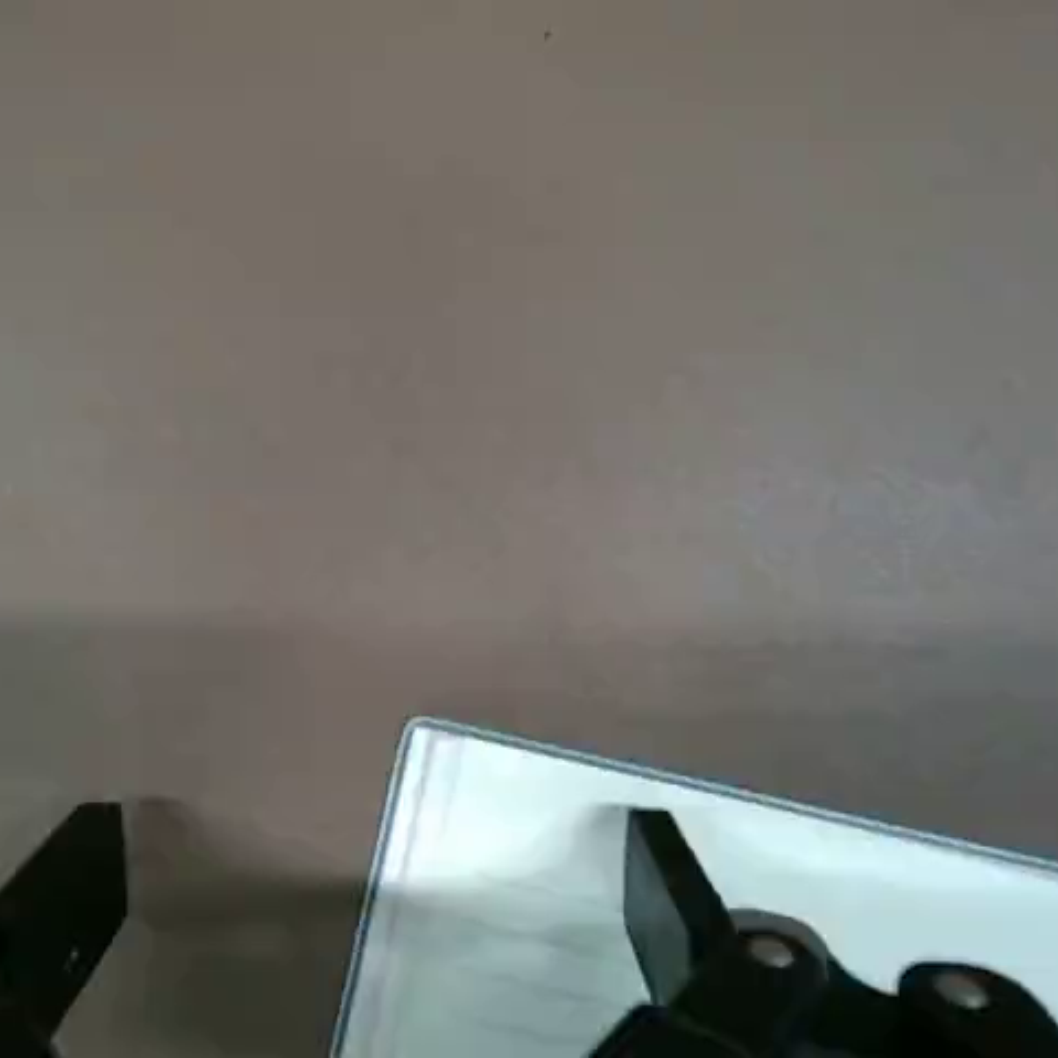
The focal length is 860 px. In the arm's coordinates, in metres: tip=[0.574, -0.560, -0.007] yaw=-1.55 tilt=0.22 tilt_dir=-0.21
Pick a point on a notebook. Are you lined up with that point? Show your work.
Notebook: pixel (521, 882)
Where the gripper would land: (379, 818)
Gap right in the picture ≈ 0.024 m
Gap up in the picture ≈ -0.008 m
Picture right, in the arm's axes = (cos(yaw), sin(yaw)) = (cos(-1.55), sin(-1.55)) = (0.021, -1.000)
Picture up, in the arm's axes = (-sin(yaw), cos(yaw)) = (1.000, 0.021)
Move = gap right × picture right + gap up × picture up = 0.024 × (0.021, -1.000) + (-0.008) × (1.000, 0.021) = (-0.007, -0.024) m
Goal = tip + move = (0.574, -0.560) + (-0.007, -0.024) = (0.567, -0.584) m
Distance to move = √((-0.007)² + (-0.024)²) = 0.025 m
Lined up (within 0.02 m)? 0.025 ≥ 0.02, so no
